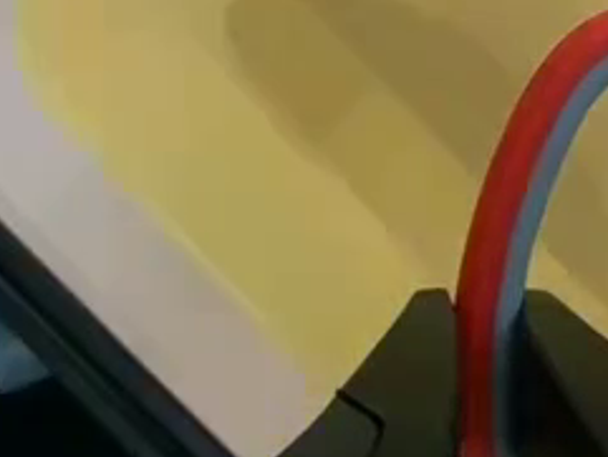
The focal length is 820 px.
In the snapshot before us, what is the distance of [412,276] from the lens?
196 mm

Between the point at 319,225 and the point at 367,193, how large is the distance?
0.015 meters

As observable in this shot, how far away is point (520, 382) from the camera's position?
0.089 metres

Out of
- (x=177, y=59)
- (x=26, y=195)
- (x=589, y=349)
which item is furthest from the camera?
(x=26, y=195)

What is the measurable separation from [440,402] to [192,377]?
0.159m

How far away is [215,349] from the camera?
8.70 inches

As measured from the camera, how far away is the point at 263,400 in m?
0.221

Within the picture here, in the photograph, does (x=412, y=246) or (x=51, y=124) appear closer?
(x=412, y=246)

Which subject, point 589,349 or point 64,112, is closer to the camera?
point 589,349

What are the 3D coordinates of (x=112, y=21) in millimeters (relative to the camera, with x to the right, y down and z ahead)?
(-46, -51, 207)

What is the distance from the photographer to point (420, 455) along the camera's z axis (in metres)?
0.064

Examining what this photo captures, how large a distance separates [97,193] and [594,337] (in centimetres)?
15.9

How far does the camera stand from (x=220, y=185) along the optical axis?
8.13 inches

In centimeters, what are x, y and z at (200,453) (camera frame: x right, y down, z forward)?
(-2.7, 6.0, 22.8)

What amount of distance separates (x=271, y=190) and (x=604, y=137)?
8.0cm

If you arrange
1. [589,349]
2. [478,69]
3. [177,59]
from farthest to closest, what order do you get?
[177,59] → [478,69] → [589,349]

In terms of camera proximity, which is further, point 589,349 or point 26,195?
point 26,195

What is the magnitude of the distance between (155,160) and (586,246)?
0.353 ft

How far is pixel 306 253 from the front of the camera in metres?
0.203

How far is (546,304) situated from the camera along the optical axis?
3.80 inches

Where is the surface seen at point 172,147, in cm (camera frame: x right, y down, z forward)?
(-3.2, -2.0, 20.9)

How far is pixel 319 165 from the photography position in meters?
0.197

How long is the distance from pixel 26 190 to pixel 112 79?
0.039 metres
